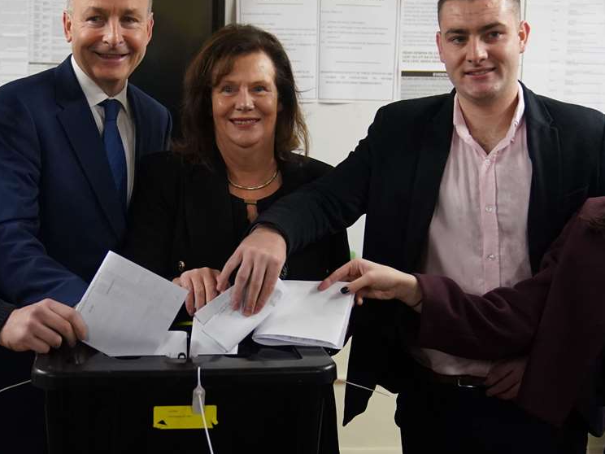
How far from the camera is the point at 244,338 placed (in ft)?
3.61

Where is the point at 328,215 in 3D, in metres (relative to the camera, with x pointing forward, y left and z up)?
(1.56, -0.04, 0.02)

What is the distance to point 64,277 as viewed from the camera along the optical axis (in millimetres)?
1420

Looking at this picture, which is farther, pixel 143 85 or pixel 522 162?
pixel 143 85

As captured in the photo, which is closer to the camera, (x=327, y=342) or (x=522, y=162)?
(x=327, y=342)

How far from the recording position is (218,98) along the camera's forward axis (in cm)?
165

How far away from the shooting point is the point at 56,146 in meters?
1.62

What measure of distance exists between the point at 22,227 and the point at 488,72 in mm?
866

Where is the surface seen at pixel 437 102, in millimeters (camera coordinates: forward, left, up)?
(1695, -257, 240)

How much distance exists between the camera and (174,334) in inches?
42.2

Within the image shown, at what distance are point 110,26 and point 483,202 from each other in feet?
2.51

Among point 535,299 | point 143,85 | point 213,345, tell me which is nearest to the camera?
point 213,345

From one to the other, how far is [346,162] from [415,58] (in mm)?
1474

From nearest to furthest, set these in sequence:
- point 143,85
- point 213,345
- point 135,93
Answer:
point 213,345
point 135,93
point 143,85

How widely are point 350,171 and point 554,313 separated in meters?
0.46

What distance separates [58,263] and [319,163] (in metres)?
0.55

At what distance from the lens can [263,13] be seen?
296 centimetres

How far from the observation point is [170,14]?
113 inches

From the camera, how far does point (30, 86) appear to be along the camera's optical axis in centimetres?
166

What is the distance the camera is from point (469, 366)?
159 cm

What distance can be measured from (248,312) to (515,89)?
76cm

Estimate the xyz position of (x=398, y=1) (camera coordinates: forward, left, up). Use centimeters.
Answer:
(301, -33, 77)

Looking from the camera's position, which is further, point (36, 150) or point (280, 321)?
point (36, 150)
